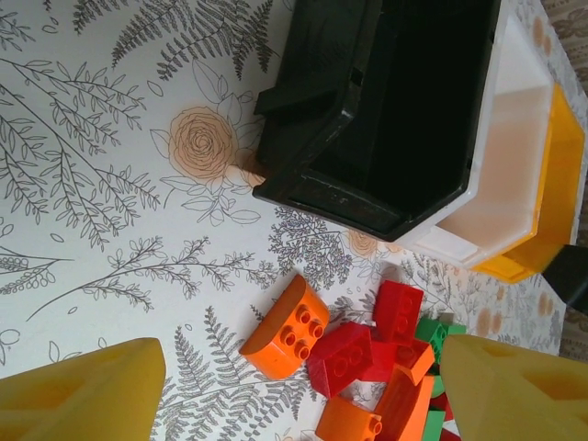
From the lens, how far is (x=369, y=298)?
11.62 inches

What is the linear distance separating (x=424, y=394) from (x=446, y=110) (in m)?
0.227

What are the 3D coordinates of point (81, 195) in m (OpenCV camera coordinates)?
(-0.098, -0.012, 0.161)

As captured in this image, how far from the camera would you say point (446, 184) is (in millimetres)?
231

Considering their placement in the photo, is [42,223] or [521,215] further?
[521,215]

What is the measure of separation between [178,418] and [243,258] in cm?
9.5

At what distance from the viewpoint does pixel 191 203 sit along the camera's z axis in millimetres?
194

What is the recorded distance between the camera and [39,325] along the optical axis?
154 mm

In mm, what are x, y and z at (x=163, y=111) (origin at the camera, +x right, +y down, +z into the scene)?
(-68, -56, 182)

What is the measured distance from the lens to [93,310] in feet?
0.548

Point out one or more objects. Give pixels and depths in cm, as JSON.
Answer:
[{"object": "red brick", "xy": [342, 356], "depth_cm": 24.6}, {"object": "orange brick", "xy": [288, 328], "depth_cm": 21.7}, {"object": "black bin", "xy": [386, 110], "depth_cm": 27.9}]

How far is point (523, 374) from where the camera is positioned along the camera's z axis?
2.70 inches

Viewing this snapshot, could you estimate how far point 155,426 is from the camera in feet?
0.621

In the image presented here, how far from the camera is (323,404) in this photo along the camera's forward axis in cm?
27.0

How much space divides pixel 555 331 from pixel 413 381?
503mm

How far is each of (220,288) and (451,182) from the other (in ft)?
0.520

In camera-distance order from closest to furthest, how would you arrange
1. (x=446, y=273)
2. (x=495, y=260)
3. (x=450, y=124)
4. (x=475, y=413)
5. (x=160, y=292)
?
(x=475, y=413), (x=160, y=292), (x=450, y=124), (x=495, y=260), (x=446, y=273)

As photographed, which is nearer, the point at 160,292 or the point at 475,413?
the point at 475,413
